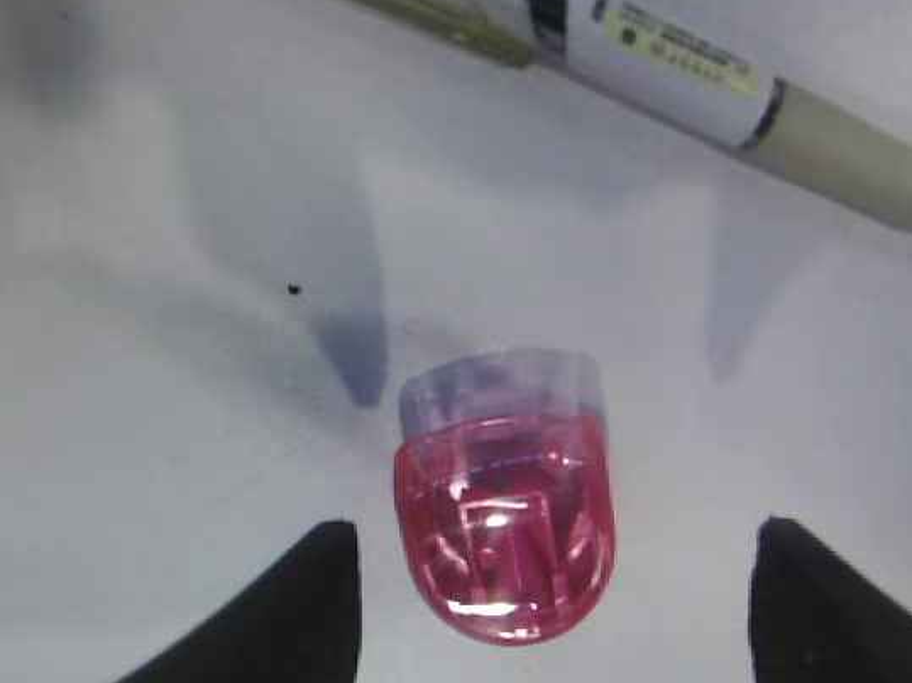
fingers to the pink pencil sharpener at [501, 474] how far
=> 2.4 cm
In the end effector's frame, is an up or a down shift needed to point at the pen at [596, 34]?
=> up
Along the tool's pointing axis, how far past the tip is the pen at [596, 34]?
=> 2.5 cm
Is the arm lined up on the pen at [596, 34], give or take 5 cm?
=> no
